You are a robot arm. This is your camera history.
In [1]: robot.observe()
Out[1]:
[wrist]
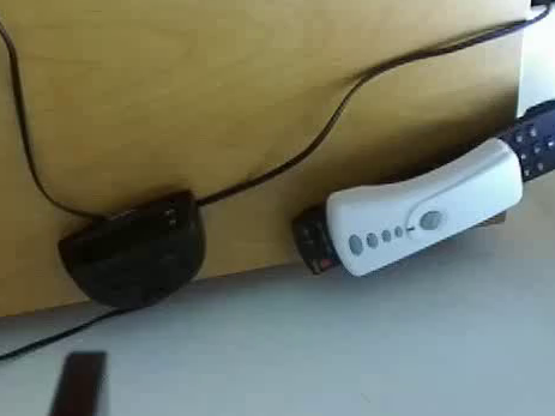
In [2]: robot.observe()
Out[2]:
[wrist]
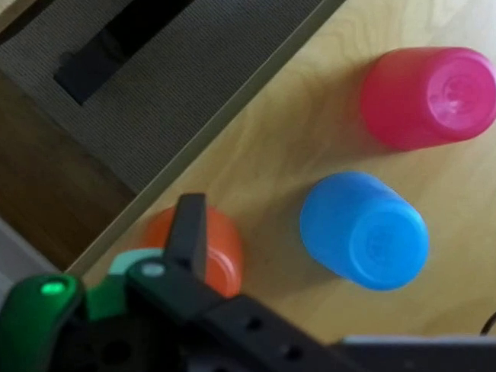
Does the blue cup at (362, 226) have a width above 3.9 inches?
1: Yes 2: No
2

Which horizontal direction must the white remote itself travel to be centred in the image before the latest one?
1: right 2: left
2

